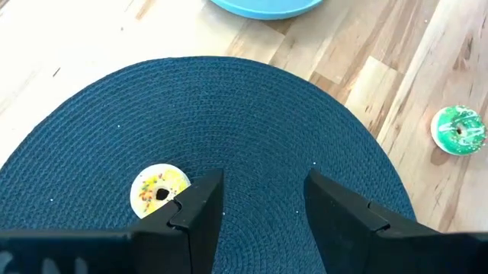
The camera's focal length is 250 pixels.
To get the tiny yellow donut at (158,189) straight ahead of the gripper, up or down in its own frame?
down

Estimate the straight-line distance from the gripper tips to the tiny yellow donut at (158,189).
approximately 0.133m

